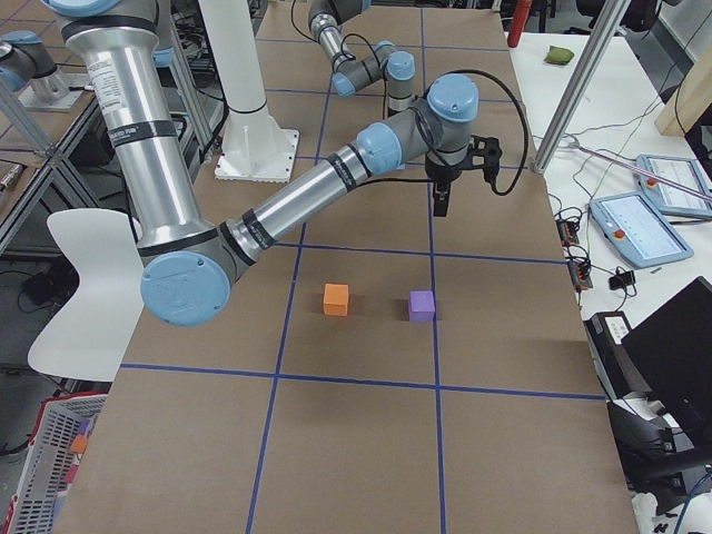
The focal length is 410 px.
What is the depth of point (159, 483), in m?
0.88
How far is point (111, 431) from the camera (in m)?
0.94
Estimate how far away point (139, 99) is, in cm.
55.2
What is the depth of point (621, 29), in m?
1.02
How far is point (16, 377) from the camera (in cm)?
174.7
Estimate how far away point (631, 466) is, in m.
0.97
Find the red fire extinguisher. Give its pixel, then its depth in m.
(520, 16), 2.005 m
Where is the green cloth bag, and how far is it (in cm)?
(556, 55), 201.8 cm
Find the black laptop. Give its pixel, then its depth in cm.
(671, 349), 86.9 cm
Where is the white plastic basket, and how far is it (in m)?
(66, 422), 1.667 m
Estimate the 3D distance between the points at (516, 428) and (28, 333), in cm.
207.2
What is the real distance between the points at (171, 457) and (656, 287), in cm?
144.1
